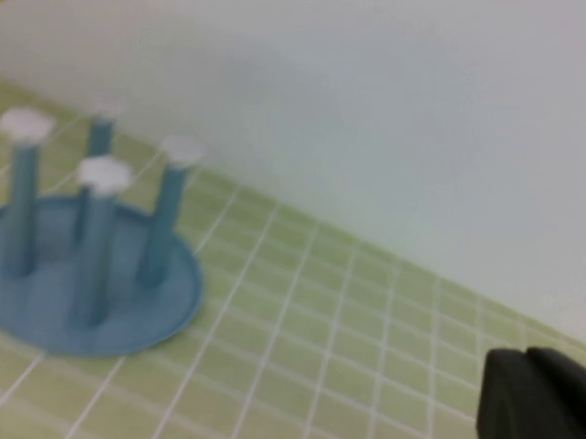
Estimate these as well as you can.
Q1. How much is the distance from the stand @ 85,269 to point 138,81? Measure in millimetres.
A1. About 290 mm

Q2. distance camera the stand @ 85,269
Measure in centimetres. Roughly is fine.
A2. About 39 cm

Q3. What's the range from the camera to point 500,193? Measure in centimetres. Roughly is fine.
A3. About 58 cm

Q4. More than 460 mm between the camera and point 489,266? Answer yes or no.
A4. Yes

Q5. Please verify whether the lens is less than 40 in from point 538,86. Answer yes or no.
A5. Yes

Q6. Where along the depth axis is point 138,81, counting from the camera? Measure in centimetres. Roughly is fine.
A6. About 62 cm

